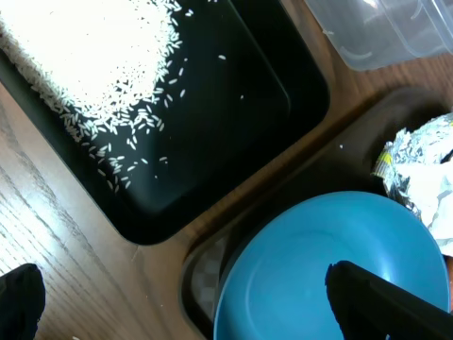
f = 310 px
the black tray at (226, 133) L-R distance from jaws: 35 mm to the right
